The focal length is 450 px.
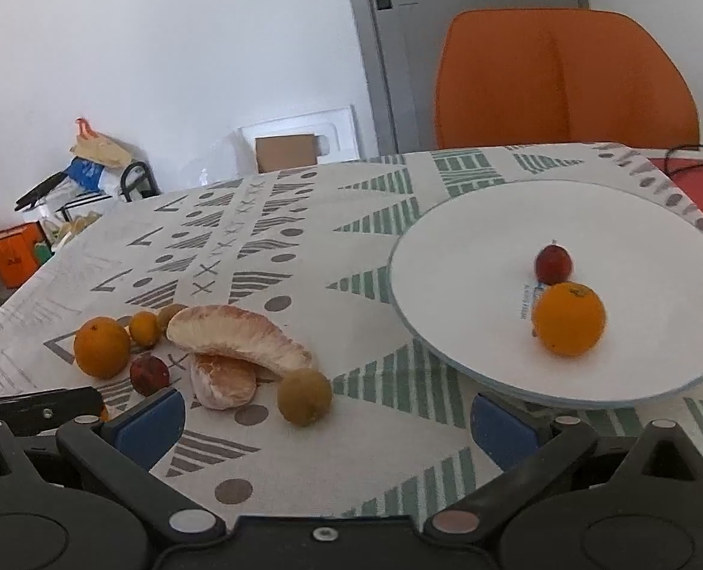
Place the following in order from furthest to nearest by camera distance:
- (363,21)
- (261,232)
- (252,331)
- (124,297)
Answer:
(363,21), (261,232), (124,297), (252,331)

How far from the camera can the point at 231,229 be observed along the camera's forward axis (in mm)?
408

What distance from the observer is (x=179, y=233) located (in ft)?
1.413

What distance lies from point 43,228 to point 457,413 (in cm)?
223.8

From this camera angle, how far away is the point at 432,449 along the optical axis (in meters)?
0.189

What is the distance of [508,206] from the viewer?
29.8 cm

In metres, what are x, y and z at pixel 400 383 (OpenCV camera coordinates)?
(0.025, 0.050, 0.224)

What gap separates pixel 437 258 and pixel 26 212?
7.109 feet

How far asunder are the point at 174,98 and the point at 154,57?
0.660ft

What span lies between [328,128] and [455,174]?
4.319 feet

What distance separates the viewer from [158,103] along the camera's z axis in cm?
162.7

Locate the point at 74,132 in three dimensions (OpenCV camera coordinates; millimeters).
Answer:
(-1269, -713, 1700)

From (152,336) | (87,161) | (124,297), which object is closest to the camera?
(152,336)

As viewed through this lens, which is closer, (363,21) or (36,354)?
(36,354)

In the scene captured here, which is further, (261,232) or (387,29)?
(387,29)

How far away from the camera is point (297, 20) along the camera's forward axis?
1414 mm

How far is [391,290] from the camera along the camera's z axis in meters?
0.228

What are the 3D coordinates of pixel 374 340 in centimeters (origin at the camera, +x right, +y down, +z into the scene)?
(1.3, 3.1, 25.3)

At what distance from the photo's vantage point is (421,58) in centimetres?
145.5

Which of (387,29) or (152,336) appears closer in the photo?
(152,336)

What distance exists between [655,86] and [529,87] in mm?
229

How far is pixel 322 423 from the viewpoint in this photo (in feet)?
0.696

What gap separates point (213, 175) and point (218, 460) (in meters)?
1.534
